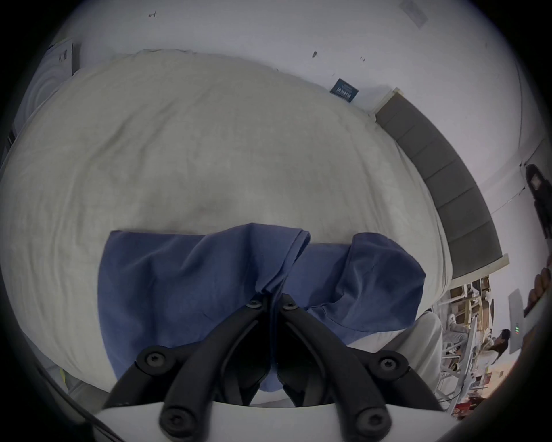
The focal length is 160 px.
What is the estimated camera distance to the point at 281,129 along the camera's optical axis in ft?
0.985

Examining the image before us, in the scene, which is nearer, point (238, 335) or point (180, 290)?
point (238, 335)

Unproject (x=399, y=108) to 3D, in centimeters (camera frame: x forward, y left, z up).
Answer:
(67.0, -77.5, 71.7)

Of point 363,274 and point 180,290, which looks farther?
point 363,274

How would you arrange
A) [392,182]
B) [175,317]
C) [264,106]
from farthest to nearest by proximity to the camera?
1. [392,182]
2. [264,106]
3. [175,317]

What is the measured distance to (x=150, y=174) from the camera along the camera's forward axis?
0.527 ft

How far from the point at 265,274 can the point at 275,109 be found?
380mm

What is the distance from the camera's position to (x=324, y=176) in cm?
29.3

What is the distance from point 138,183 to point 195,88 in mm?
283

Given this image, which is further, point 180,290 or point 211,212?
point 211,212

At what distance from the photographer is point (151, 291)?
4.47 inches

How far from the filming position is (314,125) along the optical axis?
0.375m

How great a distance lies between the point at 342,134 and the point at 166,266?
1.712ft

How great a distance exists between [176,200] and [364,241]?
25.9cm

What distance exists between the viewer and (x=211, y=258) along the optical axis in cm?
13.6

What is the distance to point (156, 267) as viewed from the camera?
0.123m

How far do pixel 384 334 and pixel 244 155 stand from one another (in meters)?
0.384

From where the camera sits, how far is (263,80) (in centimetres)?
42.1

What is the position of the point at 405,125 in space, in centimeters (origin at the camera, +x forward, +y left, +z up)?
(64.8, -75.9, 56.2)

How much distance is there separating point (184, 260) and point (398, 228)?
460mm

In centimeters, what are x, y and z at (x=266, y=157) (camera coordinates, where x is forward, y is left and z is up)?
(25.0, 1.6, 10.3)

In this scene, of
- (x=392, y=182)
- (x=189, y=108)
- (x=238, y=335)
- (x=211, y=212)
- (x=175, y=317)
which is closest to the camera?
(x=238, y=335)

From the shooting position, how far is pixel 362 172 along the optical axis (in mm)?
369
